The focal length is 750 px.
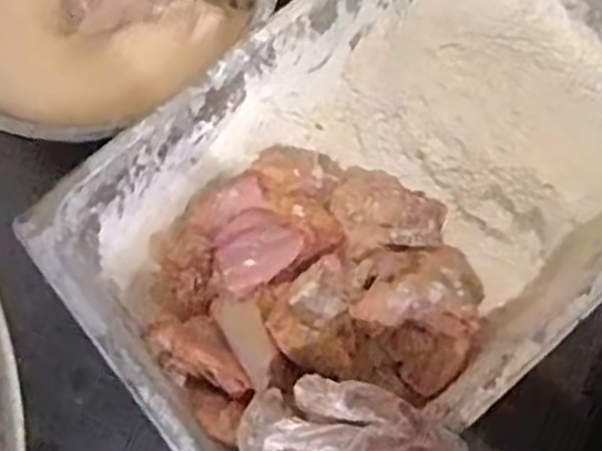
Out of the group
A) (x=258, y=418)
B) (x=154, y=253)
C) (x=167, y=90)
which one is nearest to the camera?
(x=258, y=418)

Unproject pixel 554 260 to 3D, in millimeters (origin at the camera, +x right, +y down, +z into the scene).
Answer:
(217, 29, 652)

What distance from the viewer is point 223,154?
2.210 ft

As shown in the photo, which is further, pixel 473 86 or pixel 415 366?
pixel 473 86

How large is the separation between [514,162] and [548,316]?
0.185 m

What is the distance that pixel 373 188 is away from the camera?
0.659 metres

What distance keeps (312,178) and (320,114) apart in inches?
3.02

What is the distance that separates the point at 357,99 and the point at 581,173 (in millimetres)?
217

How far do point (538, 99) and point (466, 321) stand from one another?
0.753 ft

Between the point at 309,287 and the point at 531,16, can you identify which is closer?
the point at 309,287

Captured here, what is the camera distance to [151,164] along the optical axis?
0.618 metres

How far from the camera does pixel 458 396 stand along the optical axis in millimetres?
549

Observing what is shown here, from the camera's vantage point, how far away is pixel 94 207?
2.015ft

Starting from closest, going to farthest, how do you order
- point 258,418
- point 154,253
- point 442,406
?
point 258,418 < point 442,406 < point 154,253

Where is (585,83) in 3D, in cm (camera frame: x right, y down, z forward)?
(26.3, -13.2, 68.9)

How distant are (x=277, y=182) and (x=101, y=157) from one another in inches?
6.22

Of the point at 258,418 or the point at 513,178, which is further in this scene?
the point at 513,178

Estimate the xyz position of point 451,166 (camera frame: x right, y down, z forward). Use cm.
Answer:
(13.9, -5.5, 69.5)

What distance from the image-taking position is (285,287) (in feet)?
2.010

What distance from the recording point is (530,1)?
0.702m

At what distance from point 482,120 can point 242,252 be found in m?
0.265

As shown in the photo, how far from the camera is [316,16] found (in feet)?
2.022

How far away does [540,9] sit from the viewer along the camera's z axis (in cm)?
69.9
